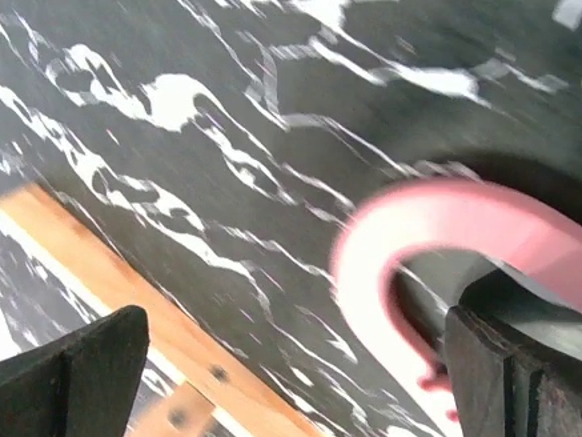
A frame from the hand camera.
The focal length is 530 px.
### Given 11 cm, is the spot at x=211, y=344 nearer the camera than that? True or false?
False

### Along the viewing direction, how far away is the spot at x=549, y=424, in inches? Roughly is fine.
About 3 in

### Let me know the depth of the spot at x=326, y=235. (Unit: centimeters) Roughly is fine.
About 16 cm

